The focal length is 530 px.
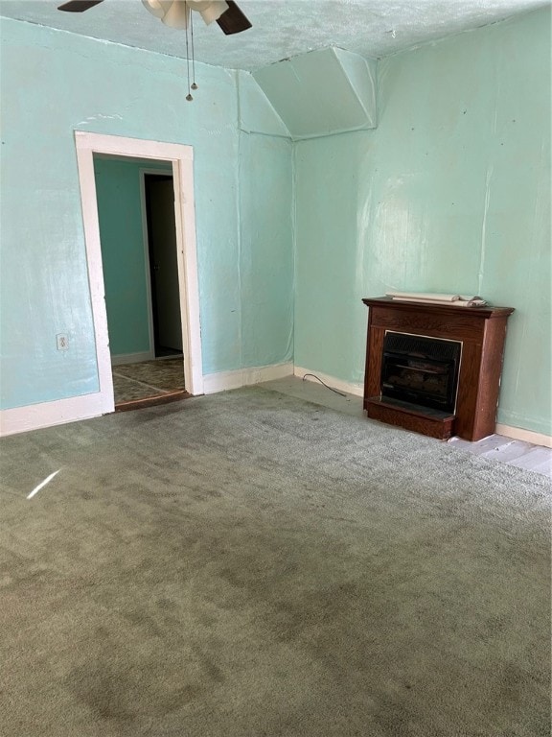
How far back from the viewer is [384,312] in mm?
3824

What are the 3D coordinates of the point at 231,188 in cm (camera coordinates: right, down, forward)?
(-38, -152, 446)

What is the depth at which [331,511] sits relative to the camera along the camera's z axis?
2.55 meters

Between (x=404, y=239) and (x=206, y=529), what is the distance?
2689 mm

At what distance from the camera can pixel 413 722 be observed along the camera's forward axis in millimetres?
1454

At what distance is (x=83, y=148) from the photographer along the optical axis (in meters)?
3.62

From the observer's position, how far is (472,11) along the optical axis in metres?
3.06

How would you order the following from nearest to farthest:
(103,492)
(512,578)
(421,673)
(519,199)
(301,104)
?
1. (421,673)
2. (512,578)
3. (103,492)
4. (519,199)
5. (301,104)

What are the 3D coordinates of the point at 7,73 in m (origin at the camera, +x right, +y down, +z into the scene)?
(-1.65, -1.81, 3.25)

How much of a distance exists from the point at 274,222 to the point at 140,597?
3.59 m

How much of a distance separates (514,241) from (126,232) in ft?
12.6

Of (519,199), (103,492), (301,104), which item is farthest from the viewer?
(301,104)

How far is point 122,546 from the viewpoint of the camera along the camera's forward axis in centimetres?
228

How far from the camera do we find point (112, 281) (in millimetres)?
5574

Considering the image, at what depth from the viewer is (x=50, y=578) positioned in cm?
207

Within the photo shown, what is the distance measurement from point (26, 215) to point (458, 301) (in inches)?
113

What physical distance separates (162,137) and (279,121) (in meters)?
1.16

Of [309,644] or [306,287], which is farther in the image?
[306,287]

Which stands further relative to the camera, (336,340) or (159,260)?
(159,260)

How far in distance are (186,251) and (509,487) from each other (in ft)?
9.54

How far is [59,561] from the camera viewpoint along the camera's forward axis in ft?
7.13

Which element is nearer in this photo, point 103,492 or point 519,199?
point 103,492

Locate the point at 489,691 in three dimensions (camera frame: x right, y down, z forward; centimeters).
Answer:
(63, 95, 155)
